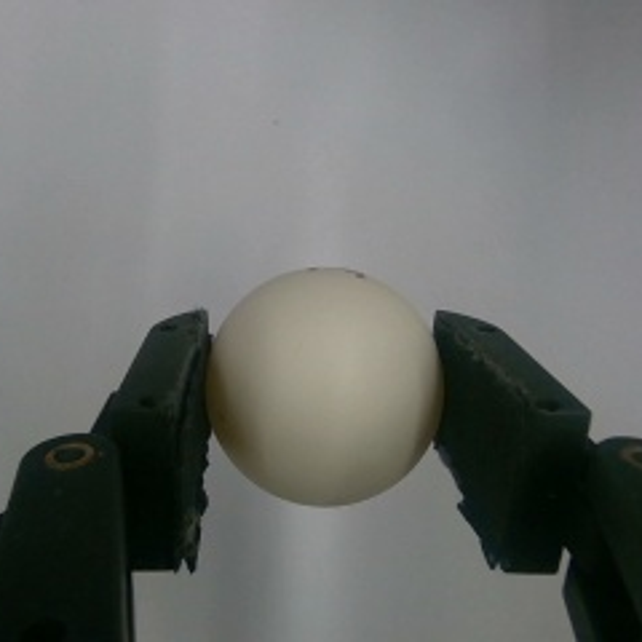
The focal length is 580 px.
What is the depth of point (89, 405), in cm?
19.4
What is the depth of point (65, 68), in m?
0.21
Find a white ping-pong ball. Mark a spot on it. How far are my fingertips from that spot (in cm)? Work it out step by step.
Where the fingertips would meet: at (319, 359), depth: about 11.4 cm
White ping-pong ball: at (322, 365), depth: about 7.5 cm
Forward = object depth - fingertip depth = 7.5 - 11.4 = -3.9 cm
Right of the fingertips: about -0.3 cm
Down from the fingertips: about -0.2 cm
Straight-line distance = sqrt(forward^2 + right^2 + down^2) = sqrt((-3.9)^2 + (-0.3)^2 + (-0.2)^2) = 3.9 cm
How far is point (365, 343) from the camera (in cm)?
7.6
